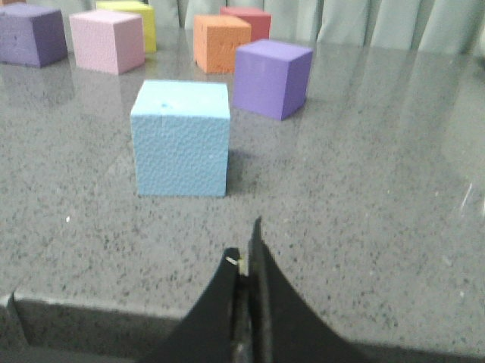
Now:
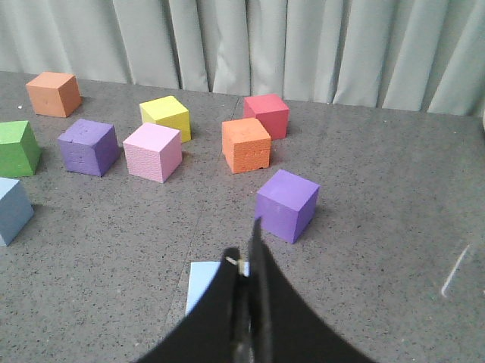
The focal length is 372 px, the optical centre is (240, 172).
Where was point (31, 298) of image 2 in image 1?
out of view
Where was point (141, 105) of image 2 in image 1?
[97, 4]
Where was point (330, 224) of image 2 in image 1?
[325, 109]
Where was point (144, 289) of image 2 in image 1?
[79, 146]
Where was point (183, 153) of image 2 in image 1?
[146, 58]
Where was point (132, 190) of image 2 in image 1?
[79, 78]
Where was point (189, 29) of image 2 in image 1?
out of view
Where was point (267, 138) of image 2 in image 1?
[248, 27]
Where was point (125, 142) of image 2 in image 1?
[71, 17]
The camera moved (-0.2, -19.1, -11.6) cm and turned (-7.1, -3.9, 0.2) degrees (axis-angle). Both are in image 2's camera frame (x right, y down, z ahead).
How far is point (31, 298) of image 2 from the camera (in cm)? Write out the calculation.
Match in image 1: out of view, so can't triangulate
Depth by eye ~ 40.9 cm
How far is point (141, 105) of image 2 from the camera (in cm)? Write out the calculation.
Match in image 1: (97, 4)
Lens distortion: small
Without the rotation = (97, 4) rotated by (7.1, 3.9, -0.2) degrees = (116, -50)
Disparity in y = -50 - 105 = -155 px
Pixels from centre = -50 - 172 = -222 px
Depth = (focal length * move down - pixels from centre * move ahead) / disparity = (372 * (-19.1) - (-222) * (-11.6)) / (-155) = (-7105.2 - 2575.2) / (-155) = -9680.4 / (-155) = 62.5 cm
